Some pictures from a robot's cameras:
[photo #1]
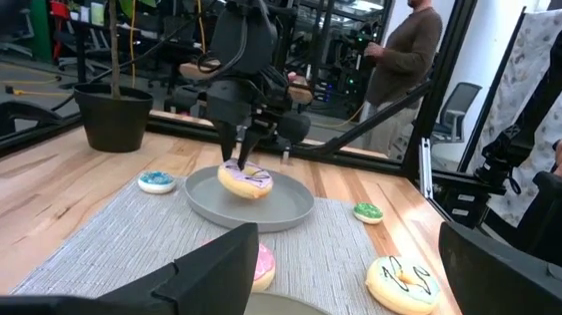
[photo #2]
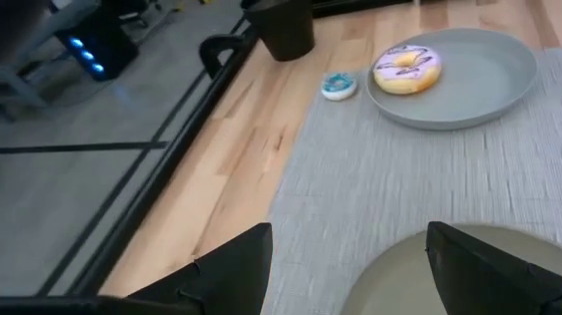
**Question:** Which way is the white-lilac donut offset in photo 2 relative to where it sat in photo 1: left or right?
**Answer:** right

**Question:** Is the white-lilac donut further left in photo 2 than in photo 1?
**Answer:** no

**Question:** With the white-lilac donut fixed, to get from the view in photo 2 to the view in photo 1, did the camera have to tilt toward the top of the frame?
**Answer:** yes

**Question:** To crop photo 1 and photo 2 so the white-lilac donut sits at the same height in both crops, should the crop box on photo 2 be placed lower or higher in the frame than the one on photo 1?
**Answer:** higher

